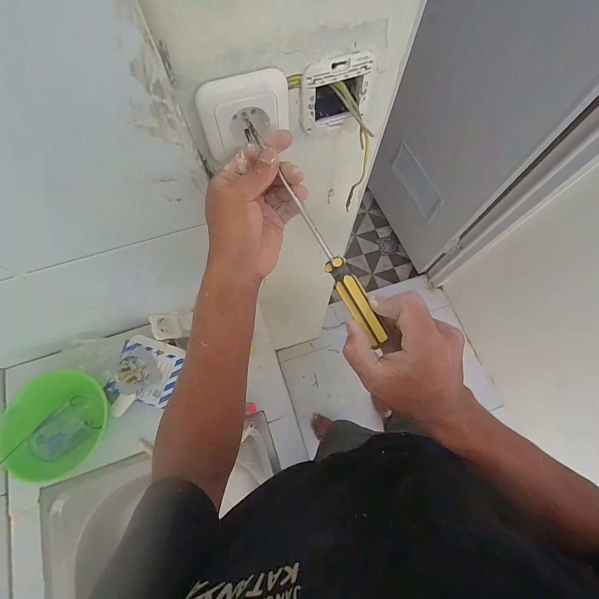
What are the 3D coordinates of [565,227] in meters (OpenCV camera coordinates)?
(0.760, -0.206, 0.864)

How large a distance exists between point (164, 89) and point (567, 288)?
1.106m

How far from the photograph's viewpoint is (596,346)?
797mm

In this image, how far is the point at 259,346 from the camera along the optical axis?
599mm

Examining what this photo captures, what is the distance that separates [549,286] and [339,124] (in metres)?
0.976

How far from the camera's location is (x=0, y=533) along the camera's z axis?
18.86 inches

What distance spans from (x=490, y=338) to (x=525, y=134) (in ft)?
2.628

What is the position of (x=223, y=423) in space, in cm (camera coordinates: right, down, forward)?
(-8.1, 13.3, 32.3)

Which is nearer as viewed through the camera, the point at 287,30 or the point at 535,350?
the point at 287,30

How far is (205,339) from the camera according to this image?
29.3 centimetres

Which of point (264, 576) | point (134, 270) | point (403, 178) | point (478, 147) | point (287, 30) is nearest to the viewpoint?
point (264, 576)

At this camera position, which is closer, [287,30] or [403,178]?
[287,30]

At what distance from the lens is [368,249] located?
1.693m

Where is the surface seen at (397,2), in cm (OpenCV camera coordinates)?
(7.6, -23.1, 23.6)

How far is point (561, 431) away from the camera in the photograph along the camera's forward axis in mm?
987

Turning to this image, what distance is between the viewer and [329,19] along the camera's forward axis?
0.235 meters

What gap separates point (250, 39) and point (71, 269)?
0.486 metres

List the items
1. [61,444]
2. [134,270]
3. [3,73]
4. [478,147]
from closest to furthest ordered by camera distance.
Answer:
[61,444] → [134,270] → [3,73] → [478,147]

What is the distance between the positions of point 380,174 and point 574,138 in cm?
87.5

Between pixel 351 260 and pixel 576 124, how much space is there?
1.057 metres

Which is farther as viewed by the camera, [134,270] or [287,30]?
[134,270]

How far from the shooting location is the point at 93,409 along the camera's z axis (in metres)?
0.533

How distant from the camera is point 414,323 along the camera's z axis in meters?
0.220
